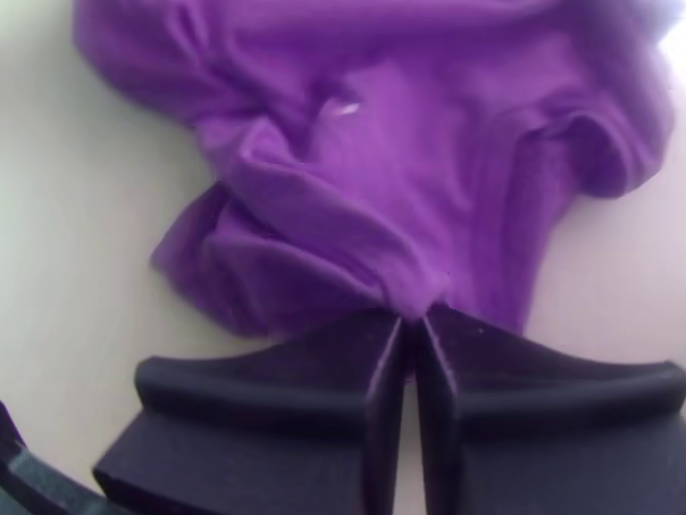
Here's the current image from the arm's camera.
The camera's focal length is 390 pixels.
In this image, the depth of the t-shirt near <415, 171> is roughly 6 inches.
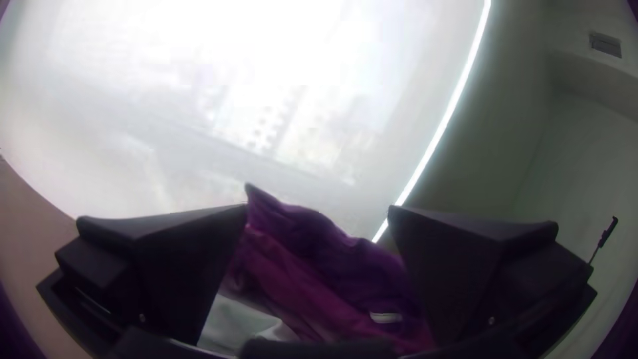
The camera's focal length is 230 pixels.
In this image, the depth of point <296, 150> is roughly 20 inches.
